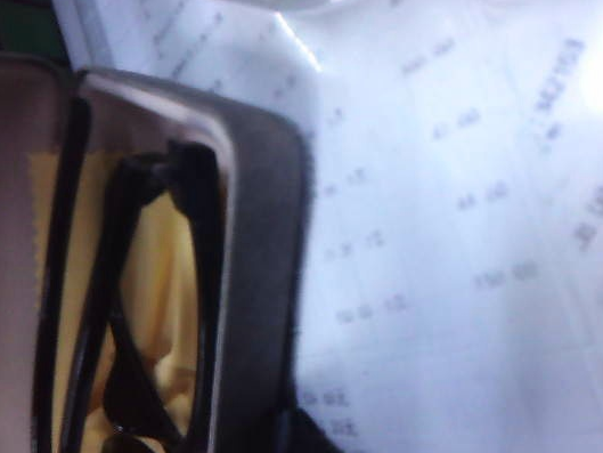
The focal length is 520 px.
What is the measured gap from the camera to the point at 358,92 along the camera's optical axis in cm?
7.9

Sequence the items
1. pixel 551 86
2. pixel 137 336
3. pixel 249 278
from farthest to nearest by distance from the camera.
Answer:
pixel 137 336
pixel 249 278
pixel 551 86

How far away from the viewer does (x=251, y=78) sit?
0.311ft

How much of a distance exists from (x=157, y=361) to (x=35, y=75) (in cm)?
6.9

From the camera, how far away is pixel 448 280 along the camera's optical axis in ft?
0.243

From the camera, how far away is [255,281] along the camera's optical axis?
0.287 ft

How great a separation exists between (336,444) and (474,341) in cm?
3.6

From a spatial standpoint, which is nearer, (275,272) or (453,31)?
(453,31)

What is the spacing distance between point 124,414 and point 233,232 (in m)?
0.065

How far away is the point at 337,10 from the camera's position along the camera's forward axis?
8.0 cm

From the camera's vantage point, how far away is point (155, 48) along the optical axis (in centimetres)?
11.3

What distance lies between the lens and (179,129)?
9.3cm

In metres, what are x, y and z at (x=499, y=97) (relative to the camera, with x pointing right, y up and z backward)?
(0.026, 0.017, -0.065)

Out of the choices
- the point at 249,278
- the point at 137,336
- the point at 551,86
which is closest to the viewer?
the point at 551,86

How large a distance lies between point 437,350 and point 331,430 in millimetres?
29

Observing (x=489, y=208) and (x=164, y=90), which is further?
(x=164, y=90)

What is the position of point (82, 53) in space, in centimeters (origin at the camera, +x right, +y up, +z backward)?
(-5.6, 4.5, -13.7)

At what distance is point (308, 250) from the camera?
91 mm

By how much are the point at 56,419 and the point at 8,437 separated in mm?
16

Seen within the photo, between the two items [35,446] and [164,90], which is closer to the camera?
[164,90]

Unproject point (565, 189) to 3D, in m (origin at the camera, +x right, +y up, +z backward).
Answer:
(0.032, 0.004, -0.062)

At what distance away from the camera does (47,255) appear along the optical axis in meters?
0.124

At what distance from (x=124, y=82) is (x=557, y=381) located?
0.090 meters
